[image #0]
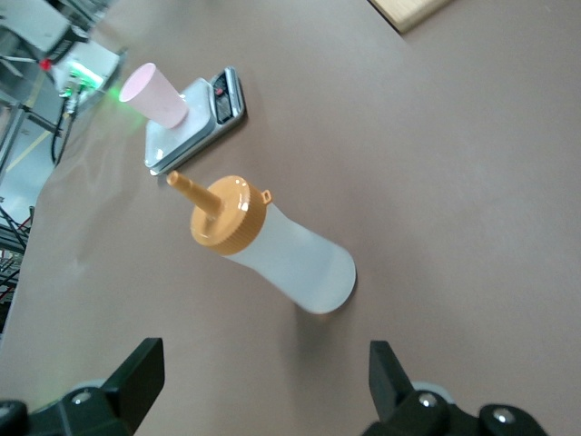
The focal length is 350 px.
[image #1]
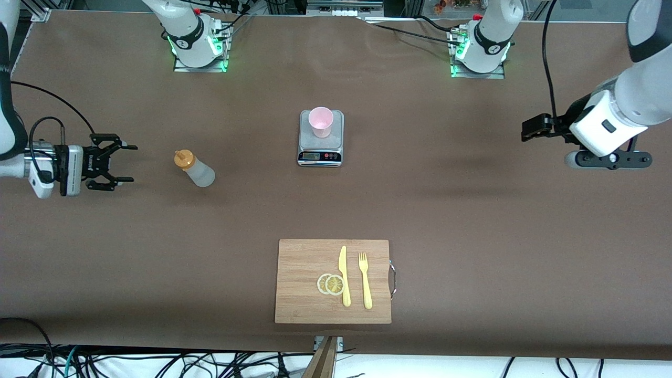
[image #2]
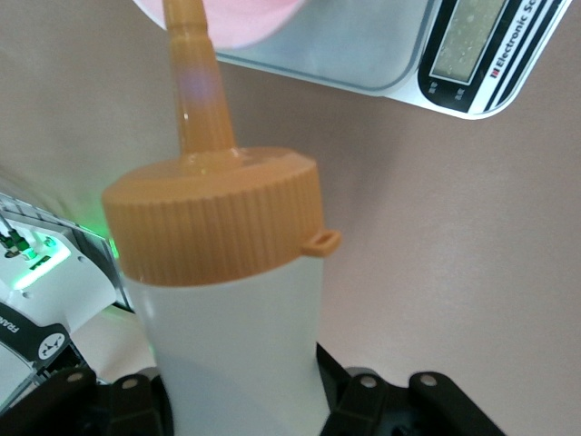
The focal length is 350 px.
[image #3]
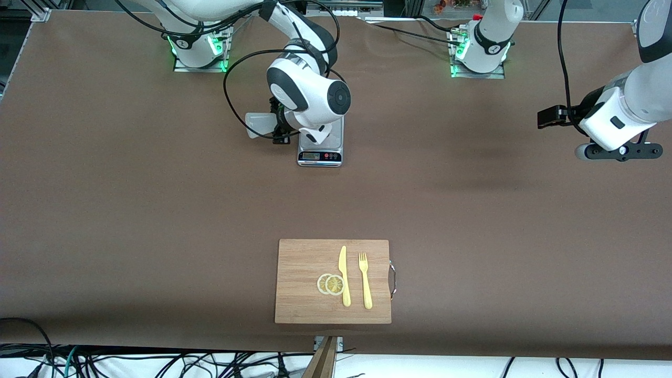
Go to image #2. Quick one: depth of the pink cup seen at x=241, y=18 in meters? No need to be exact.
Approximately 0.19 m.
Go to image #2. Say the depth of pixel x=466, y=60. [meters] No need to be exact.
Looks like 0.18 m.
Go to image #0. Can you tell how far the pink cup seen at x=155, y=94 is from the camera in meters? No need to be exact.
That's 0.54 m.
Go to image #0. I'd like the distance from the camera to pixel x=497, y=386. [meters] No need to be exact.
0.24 m, roughly.
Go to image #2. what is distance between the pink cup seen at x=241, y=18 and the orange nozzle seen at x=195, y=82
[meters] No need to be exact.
Somewhere around 0.05 m.
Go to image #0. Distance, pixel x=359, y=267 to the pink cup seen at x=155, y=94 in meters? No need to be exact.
Around 0.42 m.
